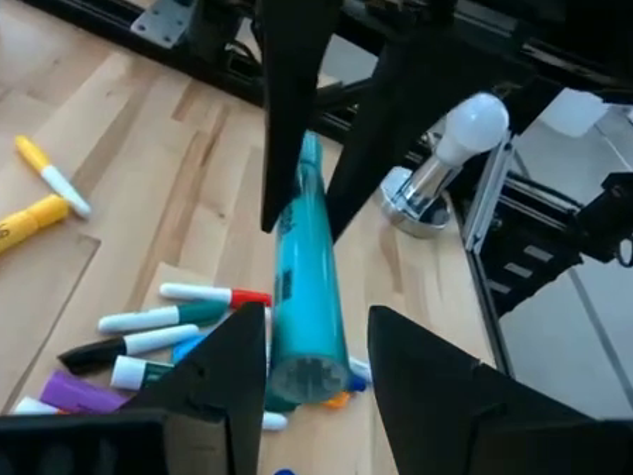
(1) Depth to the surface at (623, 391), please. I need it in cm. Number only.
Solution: 205.1
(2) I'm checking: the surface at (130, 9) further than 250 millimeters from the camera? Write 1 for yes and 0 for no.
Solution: 1
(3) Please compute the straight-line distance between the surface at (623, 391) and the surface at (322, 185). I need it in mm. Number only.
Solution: 2408
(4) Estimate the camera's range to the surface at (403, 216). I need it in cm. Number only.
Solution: 50.7
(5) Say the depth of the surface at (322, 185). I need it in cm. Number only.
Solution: 15.7
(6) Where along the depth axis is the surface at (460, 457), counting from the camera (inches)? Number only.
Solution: 2.6
